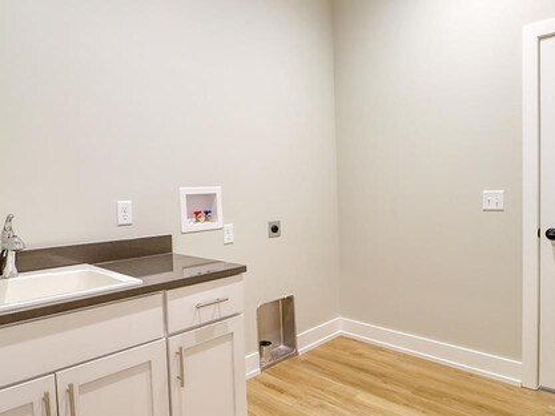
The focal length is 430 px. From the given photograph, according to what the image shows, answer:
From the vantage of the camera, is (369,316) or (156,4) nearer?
(156,4)

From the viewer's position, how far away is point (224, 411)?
5.73ft

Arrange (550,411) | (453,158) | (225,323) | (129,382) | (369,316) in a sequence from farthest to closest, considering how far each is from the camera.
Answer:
(369,316), (453,158), (550,411), (225,323), (129,382)

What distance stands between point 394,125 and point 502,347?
1.55m

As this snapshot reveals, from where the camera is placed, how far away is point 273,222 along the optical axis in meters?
2.80

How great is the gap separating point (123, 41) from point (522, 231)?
234 centimetres

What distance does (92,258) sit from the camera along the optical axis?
1.90m

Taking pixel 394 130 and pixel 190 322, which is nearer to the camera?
pixel 190 322

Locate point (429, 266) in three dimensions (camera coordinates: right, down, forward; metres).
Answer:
(1.01, 0.39, 2.83)

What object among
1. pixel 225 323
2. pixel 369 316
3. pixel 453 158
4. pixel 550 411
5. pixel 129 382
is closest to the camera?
pixel 129 382

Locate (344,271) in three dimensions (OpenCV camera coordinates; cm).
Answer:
(52, 50, 332)

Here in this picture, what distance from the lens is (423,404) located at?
2.27m

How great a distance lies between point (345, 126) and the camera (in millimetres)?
3217

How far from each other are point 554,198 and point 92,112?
2387 millimetres

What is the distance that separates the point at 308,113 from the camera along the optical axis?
10.0 ft

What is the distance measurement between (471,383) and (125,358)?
2.05 meters

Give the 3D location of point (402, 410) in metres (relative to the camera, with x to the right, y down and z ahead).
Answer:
(0.66, 1.07, 2.22)

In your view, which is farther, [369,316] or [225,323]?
[369,316]

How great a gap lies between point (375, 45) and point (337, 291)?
183 centimetres

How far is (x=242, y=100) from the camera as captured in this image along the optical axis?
2598 millimetres

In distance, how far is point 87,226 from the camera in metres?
1.94

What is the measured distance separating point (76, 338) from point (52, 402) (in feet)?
0.63

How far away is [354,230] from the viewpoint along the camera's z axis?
3.22 meters
